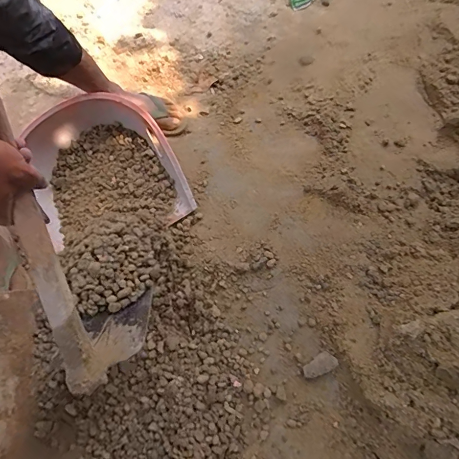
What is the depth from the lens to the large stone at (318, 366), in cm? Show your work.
Edges: (305, 378), (333, 355)
Actual size across the line of sight ≈ 8.2 cm
Size in the image = √((333 - 305)² + (378 - 355)²) = 36 px
Focal length ≈ 370 px
Distance from the camera = focal length · actual size / size in the image = 370 · 8.2 / 36 = 84.3 cm
